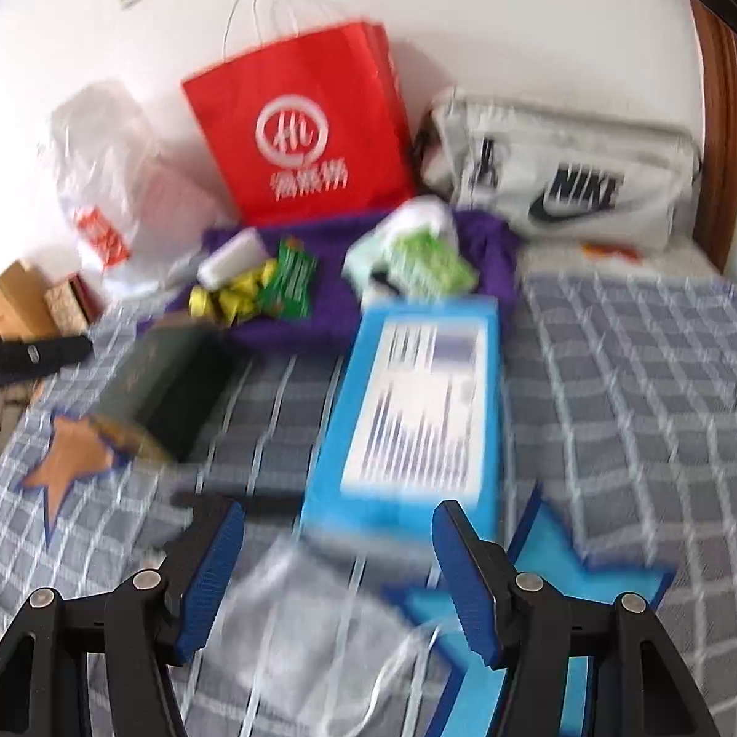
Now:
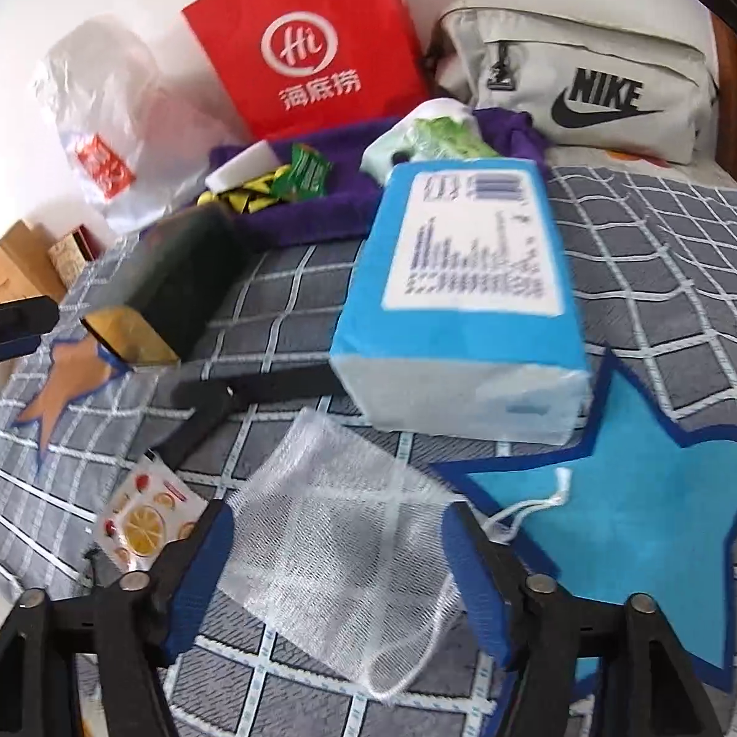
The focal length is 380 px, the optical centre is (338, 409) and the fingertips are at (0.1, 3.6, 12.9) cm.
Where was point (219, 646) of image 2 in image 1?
[216, 703]
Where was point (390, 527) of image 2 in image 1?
[343, 633]
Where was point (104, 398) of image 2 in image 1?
[107, 485]
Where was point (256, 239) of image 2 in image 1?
[243, 350]
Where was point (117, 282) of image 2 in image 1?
[120, 389]
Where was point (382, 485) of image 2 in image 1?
[339, 602]
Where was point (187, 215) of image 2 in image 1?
[181, 327]
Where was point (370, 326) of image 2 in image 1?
[330, 503]
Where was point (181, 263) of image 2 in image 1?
[177, 379]
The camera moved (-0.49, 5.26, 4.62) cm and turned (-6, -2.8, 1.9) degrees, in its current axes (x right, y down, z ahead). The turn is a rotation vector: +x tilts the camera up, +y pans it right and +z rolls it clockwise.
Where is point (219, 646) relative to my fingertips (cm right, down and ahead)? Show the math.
Match in image 1: (216, 703)
Lens distortion: too large to triangulate
Depth by eye ≈ 13.8 cm
Right of the camera ≈ -5.2 cm
Down from the camera ≈ 10.5 cm
From the fingertips = (right, down, depth) − fingertips = (-5.2, 10.5, 13.8) − (0.1, 3.6, 12.9) = (-5.3, 6.9, 0.9) cm
Is that point where the fingertips would close? no
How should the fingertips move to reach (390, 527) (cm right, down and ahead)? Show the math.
Match in image 1: (343, 633)
Lens distortion: too large to triangulate
Depth by eye ≈ 14.5 cm
Right of the camera ≈ 2.1 cm
Down from the camera ≈ 4.7 cm
From the fingertips = (right, down, depth) − fingertips = (2.1, 4.7, 14.5) − (0.1, 3.6, 12.9) = (2.0, 1.1, 1.6) cm
Is that point where the fingertips would close? maybe
